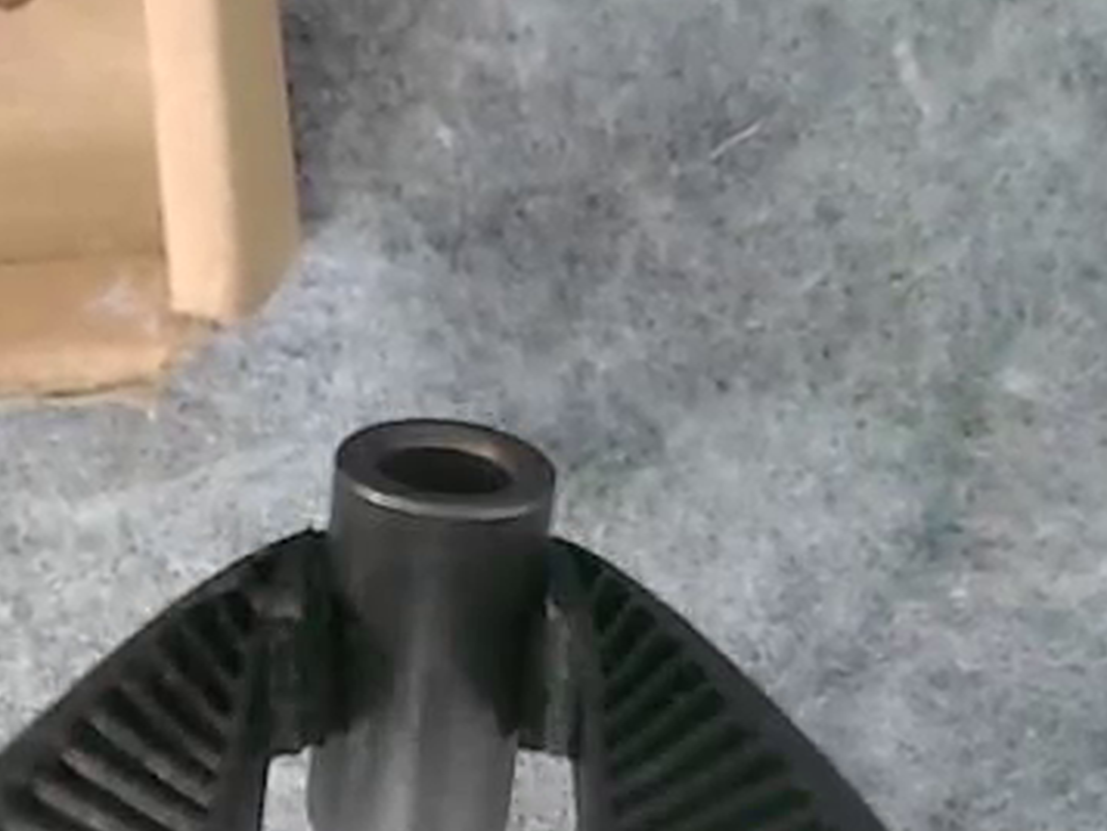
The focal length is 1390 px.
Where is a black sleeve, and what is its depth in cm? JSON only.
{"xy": [432, 618], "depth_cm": 11.6}
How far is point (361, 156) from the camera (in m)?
0.147
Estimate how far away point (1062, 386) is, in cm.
14.6
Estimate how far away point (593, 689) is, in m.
0.108
